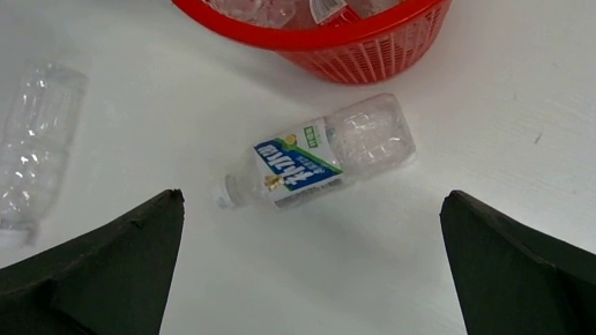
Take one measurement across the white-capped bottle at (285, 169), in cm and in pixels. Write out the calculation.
Real size ≈ 19.3 cm
Edges: (215, 196), (406, 124)
Size in the image = √((406 - 215)² + (196 - 124)²) = 204 px
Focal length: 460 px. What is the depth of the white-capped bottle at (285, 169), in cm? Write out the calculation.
Depth = focal length · real size / size in the image = 460 · 19.3 / 204 = 43.5 cm
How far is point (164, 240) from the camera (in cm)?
12.9
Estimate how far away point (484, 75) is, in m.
0.447
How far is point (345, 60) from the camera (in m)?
0.357
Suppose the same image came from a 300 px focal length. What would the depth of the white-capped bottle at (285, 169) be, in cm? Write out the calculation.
Depth = focal length · real size / size in the image = 300 · 19.3 / 204 = 28.4 cm
